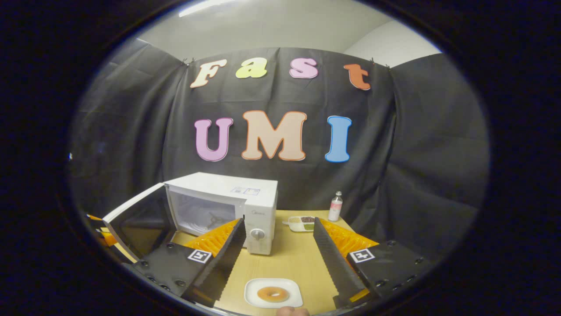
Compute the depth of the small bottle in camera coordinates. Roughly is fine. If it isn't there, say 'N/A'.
648 mm
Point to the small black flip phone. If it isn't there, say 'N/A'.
N/A
